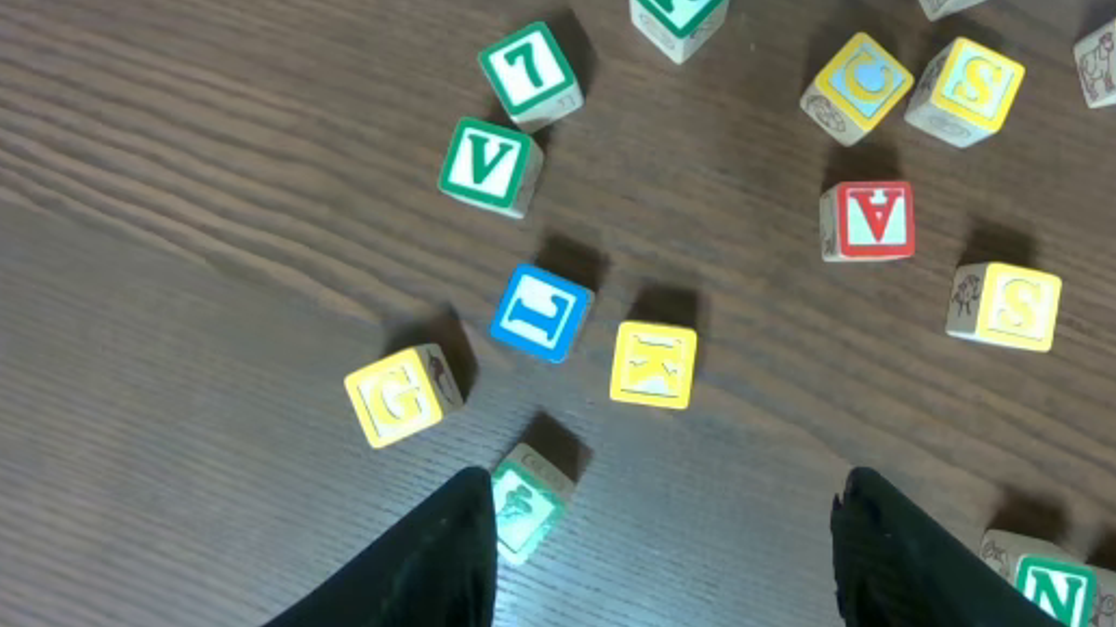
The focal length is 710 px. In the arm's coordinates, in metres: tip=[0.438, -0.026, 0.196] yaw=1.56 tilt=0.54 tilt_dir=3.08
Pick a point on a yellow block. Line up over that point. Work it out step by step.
Yellow block: pixel (652, 364)
Where the gripper would land: (644, 389)
Offset right in the image: about 0.002 m
Offset up in the image: about 0.010 m
Image right, in the arm's axes = (cos(yaw), sin(yaw)) = (cos(1.56), sin(1.56)) = (0.011, 1.000)
Image up, in the arm's axes = (-sin(yaw), cos(yaw)) = (-1.000, 0.011)
Move = offset right * image right + offset up * image up = 0.002 * (0.011, 1.000) + 0.010 * (-1.000, 0.011) = (-0.010, 0.002) m
Target = tip + move = (0.438, -0.026) + (-0.010, 0.002) = (0.428, -0.024) m
Distance to move = sqrt((-0.010)^2 + 0.002^2) = 0.010 m
Lined up to begin with (within 0.02 m)? 0.010 < 0.02, so yes
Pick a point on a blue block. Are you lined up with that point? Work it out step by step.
Blue block: pixel (541, 312)
Where the gripper would land: (644, 389)
Offset right in the image: about -0.039 m
Offset up in the image: about 0.030 m
Image right, in the arm's axes = (cos(yaw), sin(yaw)) = (cos(1.56), sin(1.56)) = (0.011, 1.000)
Image up, in the arm's axes = (-sin(yaw), cos(yaw)) = (-1.000, 0.011)
Move = offset right * image right + offset up * image up = -0.039 * (0.011, 1.000) + 0.030 * (-1.000, 0.011) = (-0.030, -0.039) m
Target = tip + move = (0.438, -0.026) + (-0.030, -0.039) = (0.408, -0.065) m
Distance to move = sqrt((-0.030)^2 + (-0.039)^2) = 0.049 m
Lined up (within 0.02 m)? 0.049 >= 0.02, so no
